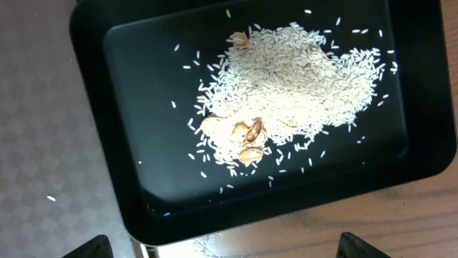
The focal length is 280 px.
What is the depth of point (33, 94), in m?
0.23
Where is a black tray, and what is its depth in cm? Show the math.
Pixel: (128, 33)
Opposite edges: (97, 125), (448, 81)
Span in the image = sqrt((448 - 97)**2 + (125 - 81)**2) = 354 px
Physical span ~ 27.8 cm
Depth = focal length * physical span / span in the image = 280 * 27.8 / 354 = 22.0 cm
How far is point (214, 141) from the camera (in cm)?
24.7
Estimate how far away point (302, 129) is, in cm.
25.2
